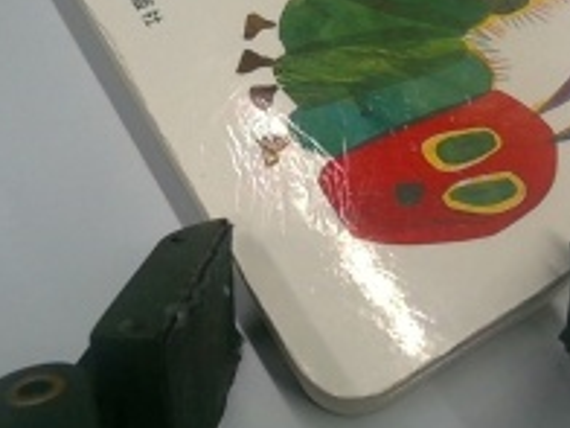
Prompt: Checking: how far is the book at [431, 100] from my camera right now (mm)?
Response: ~108mm.

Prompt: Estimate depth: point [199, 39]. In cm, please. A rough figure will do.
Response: ~12cm.

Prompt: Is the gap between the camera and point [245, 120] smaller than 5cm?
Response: No.

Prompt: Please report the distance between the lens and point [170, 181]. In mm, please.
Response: ~120mm.

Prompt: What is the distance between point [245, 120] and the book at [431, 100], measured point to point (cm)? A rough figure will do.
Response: ~3cm.

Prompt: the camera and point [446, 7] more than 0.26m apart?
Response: No.

